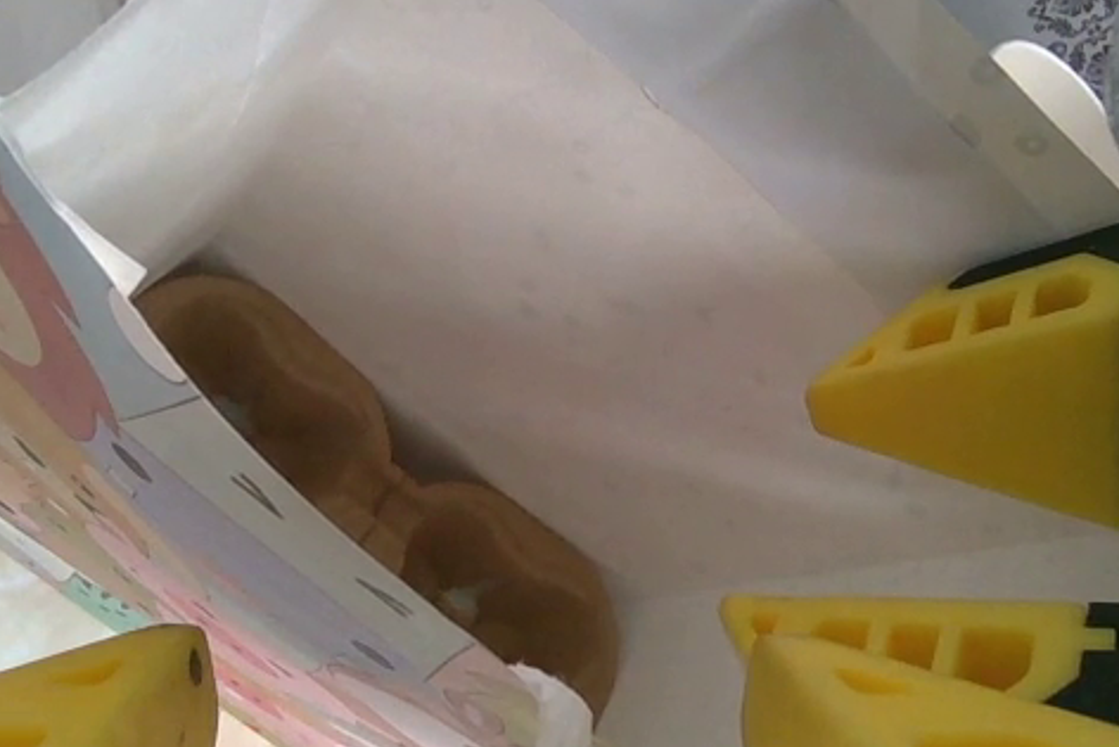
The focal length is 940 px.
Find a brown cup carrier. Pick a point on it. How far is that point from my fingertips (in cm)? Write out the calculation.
Where the fingertips would meet: pixel (480, 675), depth ≈ 9.4 cm
Brown cup carrier: pixel (458, 541), depth ≈ 34.2 cm
Forward = object depth - fingertip depth = 34.2 - 9.4 = 24.8 cm
Right of the fingertips ≈ -0.6 cm
Down from the fingertips ≈ 4.1 cm
Straight-line distance = √(forward² + right² + down²) = √(24.8² + (-0.6)² + 4.1²) = 25.1 cm
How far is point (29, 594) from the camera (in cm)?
29.8
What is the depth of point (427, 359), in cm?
30.2
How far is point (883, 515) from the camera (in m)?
0.250
